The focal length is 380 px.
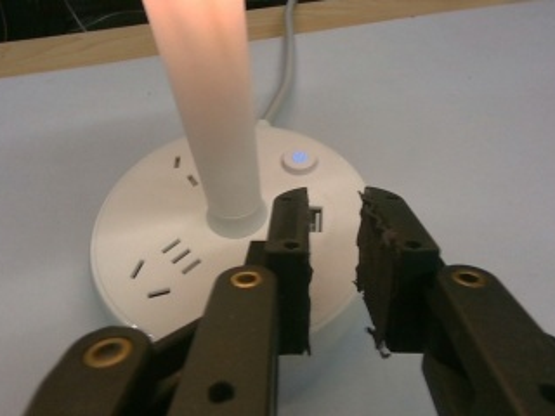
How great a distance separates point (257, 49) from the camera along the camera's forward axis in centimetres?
29.1

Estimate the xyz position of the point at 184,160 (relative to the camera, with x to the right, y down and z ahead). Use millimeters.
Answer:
(-42, -22, 176)

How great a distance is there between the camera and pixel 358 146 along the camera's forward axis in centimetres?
22.2

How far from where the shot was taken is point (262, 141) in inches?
7.16

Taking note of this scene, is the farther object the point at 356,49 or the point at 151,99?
the point at 356,49

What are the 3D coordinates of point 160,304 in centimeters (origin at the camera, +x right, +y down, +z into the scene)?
(-4.0, 3.3, 13.2)

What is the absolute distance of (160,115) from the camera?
0.244 metres

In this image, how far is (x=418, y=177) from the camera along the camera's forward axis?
0.674ft

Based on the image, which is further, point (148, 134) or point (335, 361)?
point (148, 134)

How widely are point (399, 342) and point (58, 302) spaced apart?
14.8 cm

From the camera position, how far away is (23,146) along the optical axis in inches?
9.03

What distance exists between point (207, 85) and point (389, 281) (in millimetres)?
66

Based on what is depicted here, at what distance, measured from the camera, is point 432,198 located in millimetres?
196

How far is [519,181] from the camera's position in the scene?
20.2cm

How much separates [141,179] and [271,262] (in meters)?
0.111

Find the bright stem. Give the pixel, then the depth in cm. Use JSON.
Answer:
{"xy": [210, 104], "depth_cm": 10.3}

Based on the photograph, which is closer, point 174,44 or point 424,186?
point 174,44

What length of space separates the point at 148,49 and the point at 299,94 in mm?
153

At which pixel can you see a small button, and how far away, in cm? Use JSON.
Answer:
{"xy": [299, 160], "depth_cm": 17.0}
